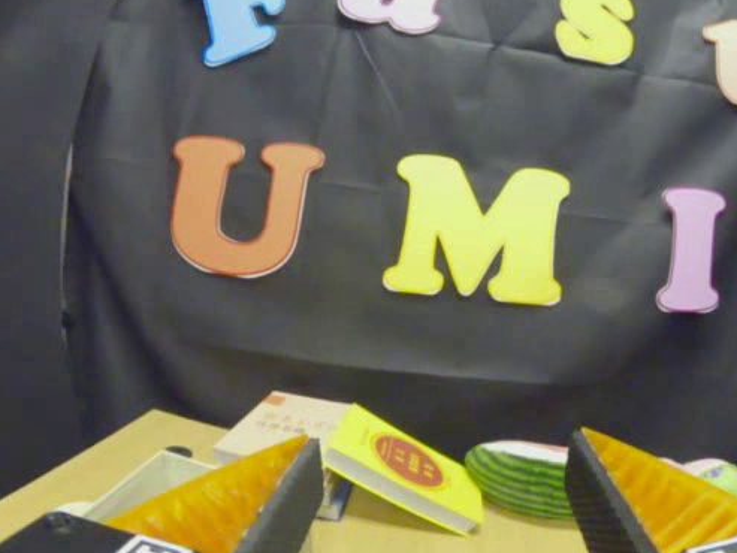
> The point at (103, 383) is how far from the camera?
101 centimeters
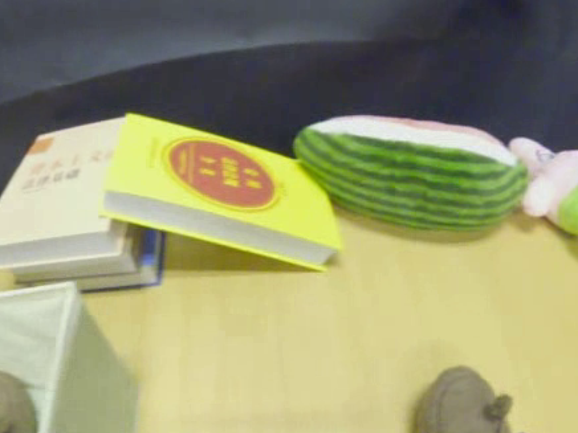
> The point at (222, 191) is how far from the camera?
44 centimeters
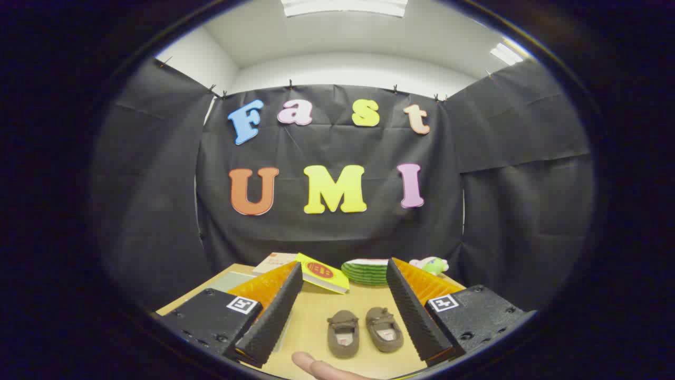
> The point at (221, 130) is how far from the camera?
90 centimeters
